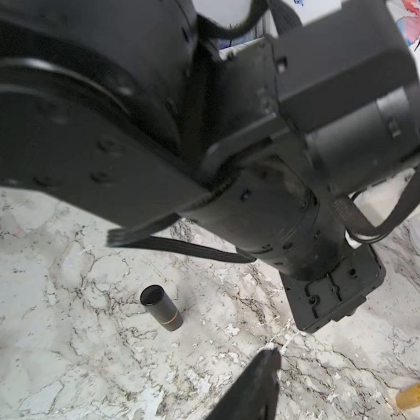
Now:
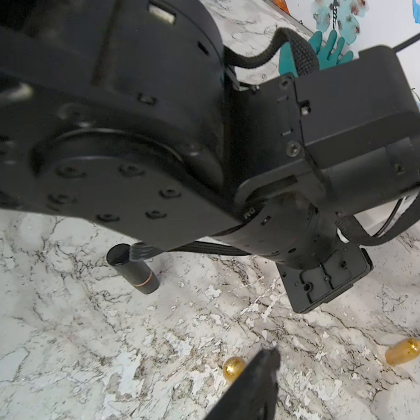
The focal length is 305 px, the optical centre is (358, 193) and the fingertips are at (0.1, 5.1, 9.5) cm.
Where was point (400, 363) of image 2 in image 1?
[410, 408]
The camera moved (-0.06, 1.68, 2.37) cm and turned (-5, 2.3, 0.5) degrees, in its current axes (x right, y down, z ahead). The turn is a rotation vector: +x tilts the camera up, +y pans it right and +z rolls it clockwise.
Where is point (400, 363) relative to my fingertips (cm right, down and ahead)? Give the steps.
Same point in image 1: (410, 408)
Lens distortion: small
Corrected for the turn = (410, 408) rotated by (5, -2.3, -0.5) degrees = (397, 369)
Shift in y = 369 - 363 = 6 px, too small to triangulate
Depth: about 31.8 cm
Right of the camera: about 4.4 cm
Down from the camera: about 16.5 cm
From the fingertips = (right, down, depth) - fingertips = (4.4, 16.5, 31.8) - (0.1, 5.1, 9.5) = (4.3, 11.4, 22.3) cm
Is that point where the fingertips would close? no
